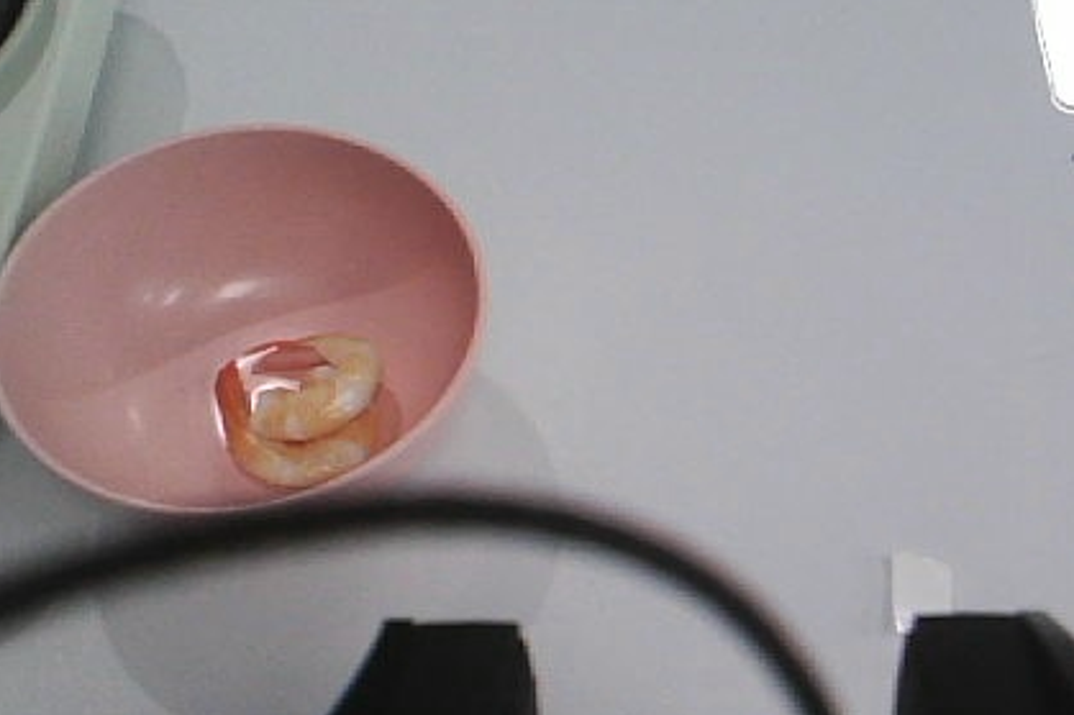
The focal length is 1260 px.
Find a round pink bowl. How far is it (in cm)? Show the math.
Location: (216, 244)
Opposite edges: (197, 134), (271, 503)
Size in the image = sqrt((271 - 197)^2 + (503 - 134)^2) = 376 px
True size: about 11.5 cm
Distance from the camera = focal length * true size / size in the image = 1260 * 11.5 / 376 = 38.5 cm
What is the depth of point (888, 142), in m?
0.50
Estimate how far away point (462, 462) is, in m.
0.40
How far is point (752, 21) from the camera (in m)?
0.53
